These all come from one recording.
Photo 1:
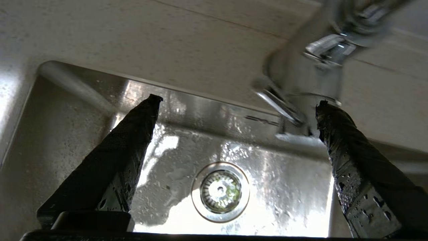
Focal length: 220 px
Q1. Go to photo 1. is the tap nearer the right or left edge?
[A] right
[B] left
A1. [A] right

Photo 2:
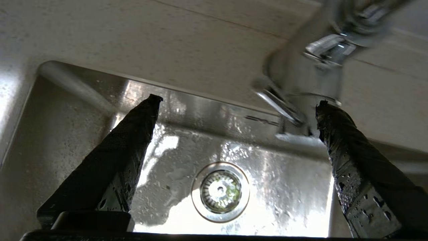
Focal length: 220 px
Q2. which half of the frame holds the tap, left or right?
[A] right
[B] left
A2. [A] right

